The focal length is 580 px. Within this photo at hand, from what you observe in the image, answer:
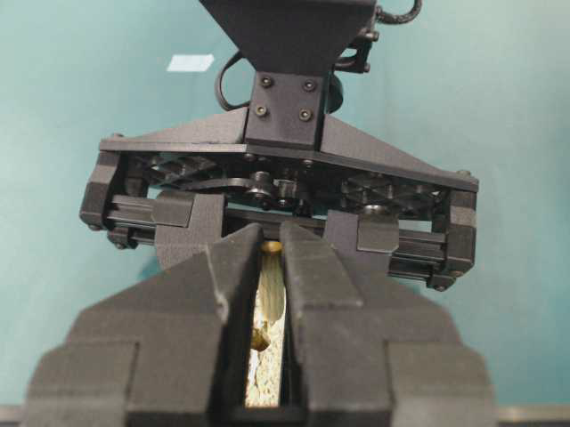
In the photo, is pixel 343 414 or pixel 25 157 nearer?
pixel 343 414

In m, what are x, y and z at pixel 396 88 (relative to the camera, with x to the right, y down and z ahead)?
(0.071, -0.082, 0.355)

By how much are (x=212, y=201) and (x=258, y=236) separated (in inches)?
2.83

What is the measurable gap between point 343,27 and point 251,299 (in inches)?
3.42

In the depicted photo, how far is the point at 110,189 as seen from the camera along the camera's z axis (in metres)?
0.219

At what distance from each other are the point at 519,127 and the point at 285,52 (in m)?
0.196

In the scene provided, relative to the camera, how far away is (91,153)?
315 millimetres

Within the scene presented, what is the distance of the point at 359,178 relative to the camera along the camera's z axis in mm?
215

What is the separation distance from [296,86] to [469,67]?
0.207 m

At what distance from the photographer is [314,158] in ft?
0.666

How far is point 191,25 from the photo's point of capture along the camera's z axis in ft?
1.315

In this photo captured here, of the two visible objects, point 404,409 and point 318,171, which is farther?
point 318,171

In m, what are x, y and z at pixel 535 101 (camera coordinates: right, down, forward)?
(0.153, -0.072, 0.348)

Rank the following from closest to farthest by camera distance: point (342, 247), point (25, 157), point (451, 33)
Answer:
1. point (342, 247)
2. point (25, 157)
3. point (451, 33)

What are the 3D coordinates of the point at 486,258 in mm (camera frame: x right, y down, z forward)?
(96, 17, 270)

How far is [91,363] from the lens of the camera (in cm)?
7.9

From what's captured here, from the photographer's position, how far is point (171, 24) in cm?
40.2

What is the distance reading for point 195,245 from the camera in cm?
20.4

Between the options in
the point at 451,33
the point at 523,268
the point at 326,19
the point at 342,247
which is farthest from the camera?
the point at 451,33

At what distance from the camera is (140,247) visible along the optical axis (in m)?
0.273

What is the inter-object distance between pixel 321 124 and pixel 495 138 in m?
0.158

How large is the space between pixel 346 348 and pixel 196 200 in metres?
0.139
